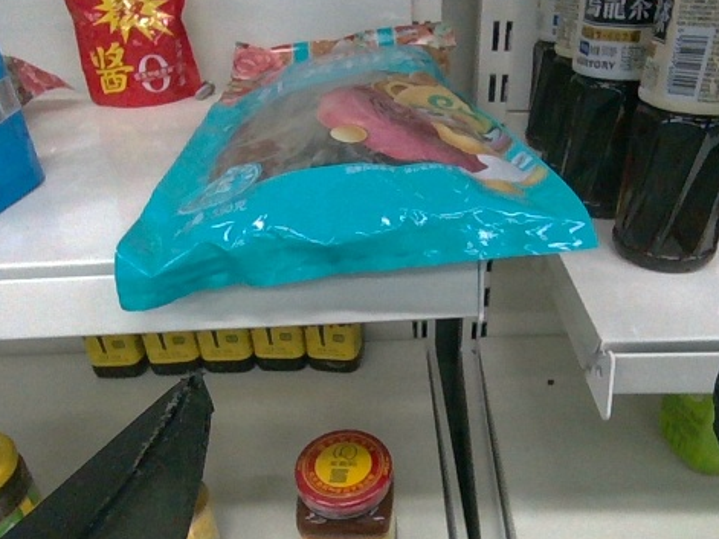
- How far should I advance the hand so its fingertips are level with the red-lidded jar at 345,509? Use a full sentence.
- The fingertips would draw even with the red-lidded jar at 345,509 after a forward move of 0.199 metres.
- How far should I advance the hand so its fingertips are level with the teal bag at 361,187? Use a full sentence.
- The fingertips would draw even with the teal bag at 361,187 after a forward move of 0.176 metres.
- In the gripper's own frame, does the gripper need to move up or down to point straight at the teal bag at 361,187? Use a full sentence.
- For pointing at the teal bag at 361,187, the required vertical shift in the tool frame is down.
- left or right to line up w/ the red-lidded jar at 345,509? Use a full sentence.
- Relative to the end effector, the red-lidded jar at 345,509 falls on the left.
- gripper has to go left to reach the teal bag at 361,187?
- yes
